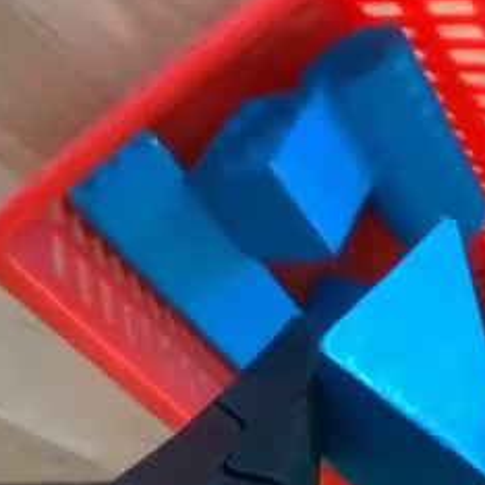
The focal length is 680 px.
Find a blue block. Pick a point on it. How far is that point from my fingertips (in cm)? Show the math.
Where the fingertips would meet: at (385, 344), depth ≈ 10.9 cm
Blue block: at (133, 197), depth ≈ 16.1 cm
Forward = object depth - fingertip depth = 16.1 - 10.9 = 5.2 cm
Right of the fingertips ≈ -5.5 cm
Down from the fingertips ≈ -2.6 cm
Straight-line distance = √(forward² + right² + down²) = √(5.2² + (-5.5)² + (-2.6)²) = 8.0 cm
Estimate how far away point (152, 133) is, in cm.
17.0
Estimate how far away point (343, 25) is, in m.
0.183
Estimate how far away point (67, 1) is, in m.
0.154
